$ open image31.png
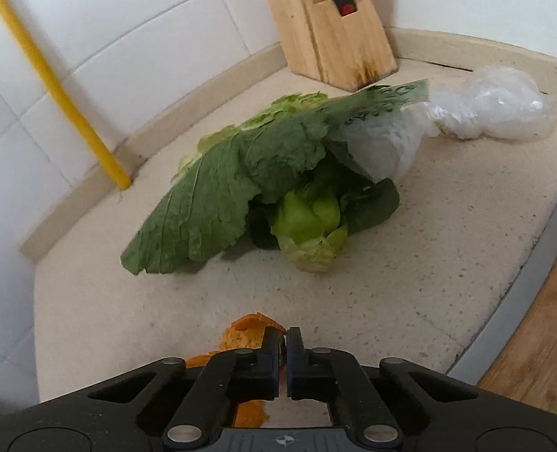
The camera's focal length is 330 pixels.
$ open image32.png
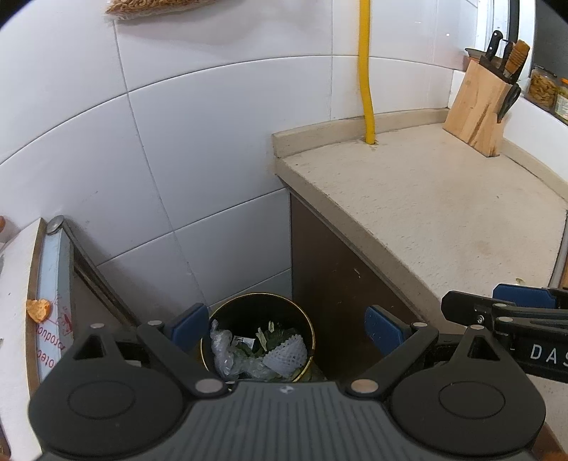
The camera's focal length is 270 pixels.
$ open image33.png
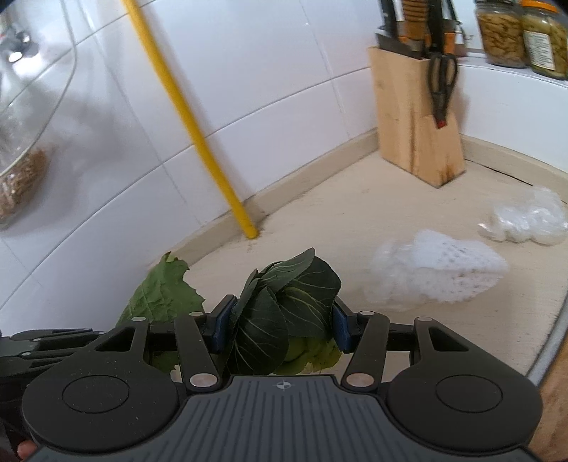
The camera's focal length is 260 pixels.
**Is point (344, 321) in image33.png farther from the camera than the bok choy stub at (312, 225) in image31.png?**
No

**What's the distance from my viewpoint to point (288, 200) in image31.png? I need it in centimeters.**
18.5

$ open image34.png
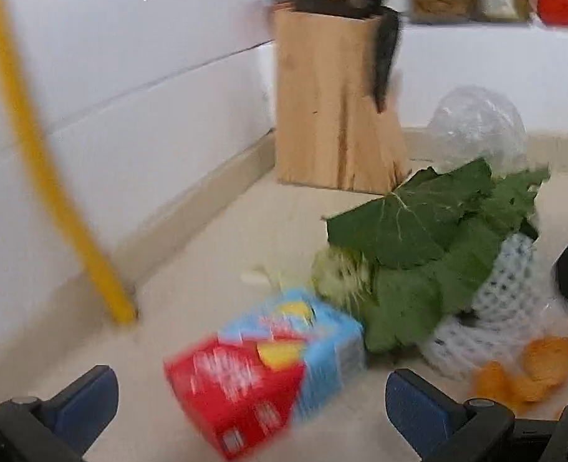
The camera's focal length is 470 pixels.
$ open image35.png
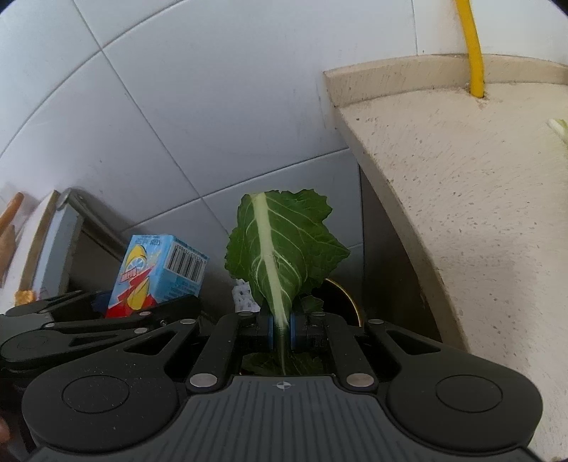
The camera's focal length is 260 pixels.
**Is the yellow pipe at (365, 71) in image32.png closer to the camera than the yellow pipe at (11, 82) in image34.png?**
No

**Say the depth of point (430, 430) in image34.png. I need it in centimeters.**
10.9

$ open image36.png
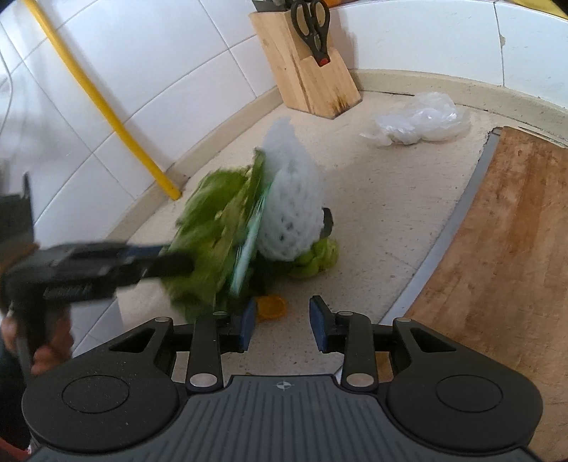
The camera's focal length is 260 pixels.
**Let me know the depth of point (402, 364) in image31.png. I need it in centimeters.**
8.3

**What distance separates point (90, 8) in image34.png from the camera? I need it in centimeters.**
37.5

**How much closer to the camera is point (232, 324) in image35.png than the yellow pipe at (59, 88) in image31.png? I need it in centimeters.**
23.8

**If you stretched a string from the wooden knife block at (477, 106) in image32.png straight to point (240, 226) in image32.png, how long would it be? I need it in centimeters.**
61.1

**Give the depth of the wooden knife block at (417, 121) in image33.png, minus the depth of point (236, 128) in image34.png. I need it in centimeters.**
-28.7

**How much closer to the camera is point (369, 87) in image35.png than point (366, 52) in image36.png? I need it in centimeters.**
11.0

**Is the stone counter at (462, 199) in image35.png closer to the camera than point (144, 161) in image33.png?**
Yes

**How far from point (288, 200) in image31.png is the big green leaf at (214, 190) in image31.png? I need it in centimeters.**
4.3

